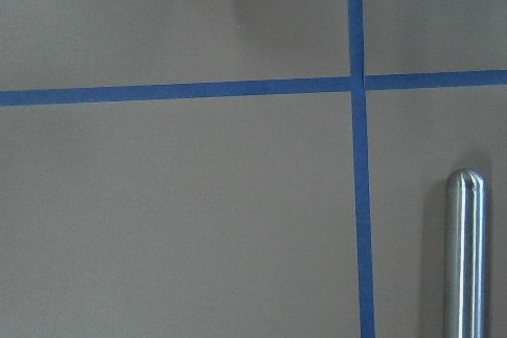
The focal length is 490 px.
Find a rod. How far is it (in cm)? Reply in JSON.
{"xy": [463, 294], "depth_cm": 31.9}
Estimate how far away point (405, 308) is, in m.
0.331
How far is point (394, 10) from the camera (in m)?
0.325
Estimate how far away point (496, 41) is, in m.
0.326
